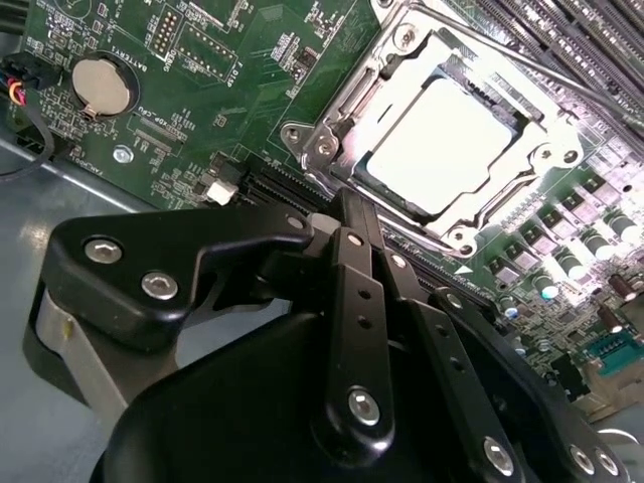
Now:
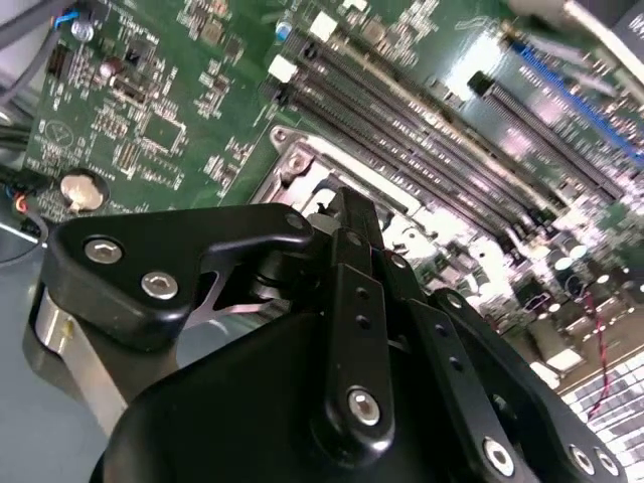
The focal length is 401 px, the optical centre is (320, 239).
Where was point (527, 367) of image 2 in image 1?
on the gripper
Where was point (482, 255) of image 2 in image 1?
[628, 188]
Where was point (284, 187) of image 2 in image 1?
[382, 79]
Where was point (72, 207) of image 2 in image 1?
[88, 110]
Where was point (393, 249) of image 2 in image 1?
[517, 175]
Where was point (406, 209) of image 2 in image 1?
[541, 117]
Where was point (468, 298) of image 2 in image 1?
[603, 247]
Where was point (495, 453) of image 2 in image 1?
on the gripper
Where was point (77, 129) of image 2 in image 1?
out of view
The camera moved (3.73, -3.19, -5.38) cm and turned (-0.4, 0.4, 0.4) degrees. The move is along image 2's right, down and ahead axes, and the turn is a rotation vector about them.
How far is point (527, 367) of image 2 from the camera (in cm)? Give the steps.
Same point in image 1: it moves with the camera, so can't triangulate
Depth by eye ~ 10.0 cm
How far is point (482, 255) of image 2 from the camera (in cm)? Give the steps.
Same point in image 1: (628, 188)
Lens distortion: small
Without the rotation = (628, 188) rotated by (0.4, -0.4, -0.4) degrees = (623, 183)
Shift in x = 623 - 482 = 141 px
Pixels from centre = 623 - 320 = 303 px
Depth = (focal length * move right - pixels from centre * move ahead) / shift = (401 * 3.73 - 303 * (-5.38)) / 141 = (1495.73 - (-1630.14)) / 141 = 3125.87 / 141 = 22.2 cm
